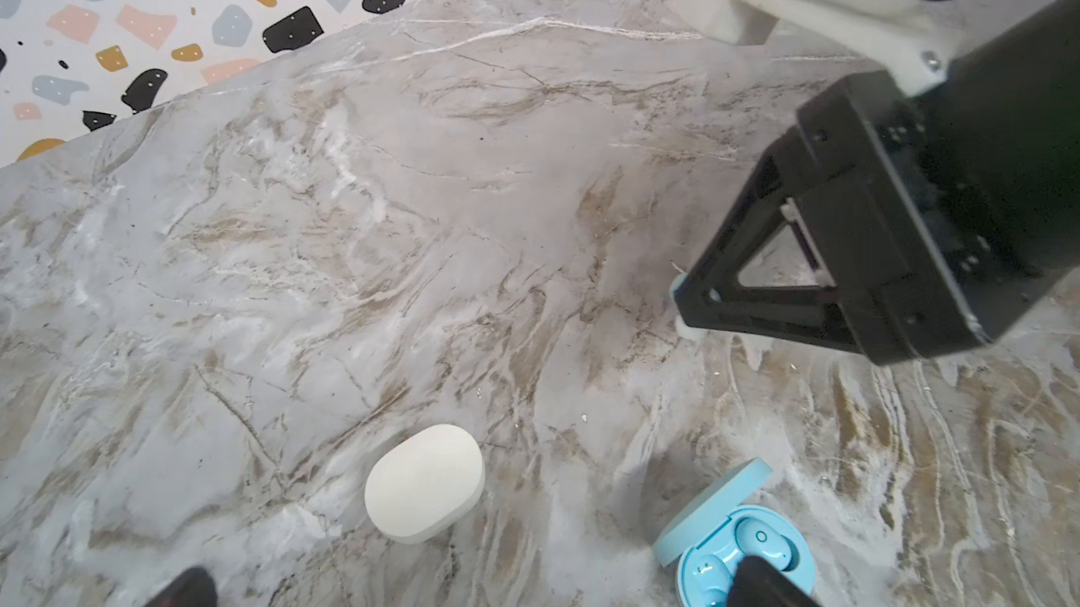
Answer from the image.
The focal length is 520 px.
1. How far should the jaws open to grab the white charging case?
5.8 cm
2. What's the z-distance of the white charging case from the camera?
24.5 cm
